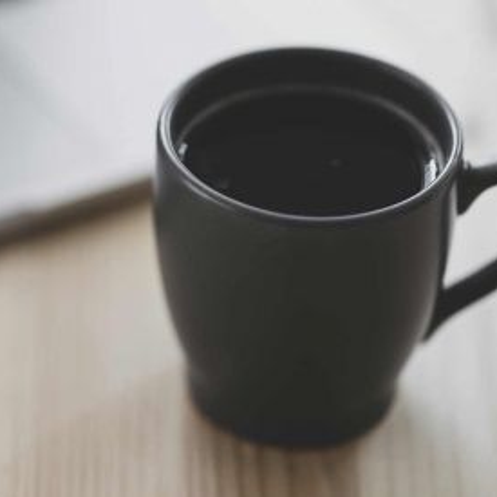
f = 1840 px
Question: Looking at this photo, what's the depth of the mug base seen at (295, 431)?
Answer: 55.1 cm

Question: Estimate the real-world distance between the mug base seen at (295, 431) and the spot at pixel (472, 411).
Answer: 6.2 cm

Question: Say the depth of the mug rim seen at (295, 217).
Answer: 48.7 cm

